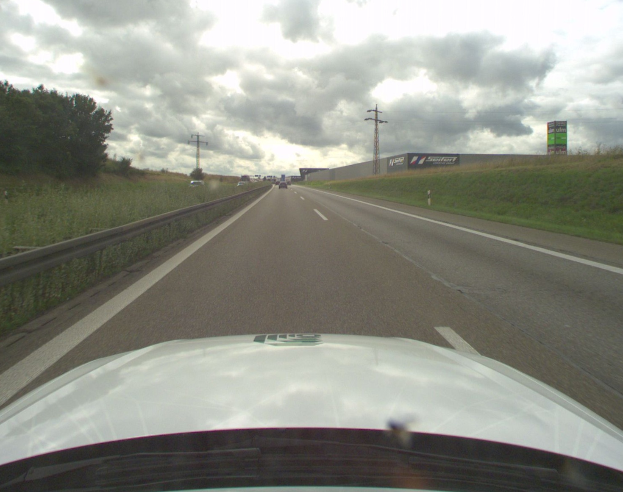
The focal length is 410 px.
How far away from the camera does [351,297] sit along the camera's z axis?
5.60 m

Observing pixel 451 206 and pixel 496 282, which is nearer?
pixel 496 282

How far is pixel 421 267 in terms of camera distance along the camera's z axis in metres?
7.46

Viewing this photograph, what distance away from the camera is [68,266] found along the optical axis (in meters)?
5.35

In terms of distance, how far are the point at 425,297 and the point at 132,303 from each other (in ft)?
12.3

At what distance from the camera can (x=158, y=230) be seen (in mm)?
9167

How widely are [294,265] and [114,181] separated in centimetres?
4818

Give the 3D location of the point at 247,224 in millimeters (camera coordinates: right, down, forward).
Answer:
(-2327, -765, 14518)

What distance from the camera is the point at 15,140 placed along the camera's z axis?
30.1 m

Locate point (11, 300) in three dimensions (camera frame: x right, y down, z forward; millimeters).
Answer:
(-3265, 579, 4377)

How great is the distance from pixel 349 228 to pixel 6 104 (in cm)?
3445

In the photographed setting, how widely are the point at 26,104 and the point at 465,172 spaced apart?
34.3m

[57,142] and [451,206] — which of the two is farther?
[57,142]

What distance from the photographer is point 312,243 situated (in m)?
10.1

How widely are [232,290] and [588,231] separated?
10.8 m

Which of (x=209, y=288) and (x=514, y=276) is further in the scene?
(x=514, y=276)

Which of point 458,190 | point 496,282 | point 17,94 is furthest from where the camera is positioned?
point 17,94

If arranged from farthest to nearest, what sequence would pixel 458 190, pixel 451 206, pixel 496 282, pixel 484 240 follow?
pixel 458 190 → pixel 451 206 → pixel 484 240 → pixel 496 282

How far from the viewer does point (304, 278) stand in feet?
21.7

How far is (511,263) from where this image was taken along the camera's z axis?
7744mm

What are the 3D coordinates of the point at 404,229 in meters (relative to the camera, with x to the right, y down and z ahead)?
(2.76, -0.54, 12.81)

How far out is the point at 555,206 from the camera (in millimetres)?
17153

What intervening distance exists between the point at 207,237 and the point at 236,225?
3.25m
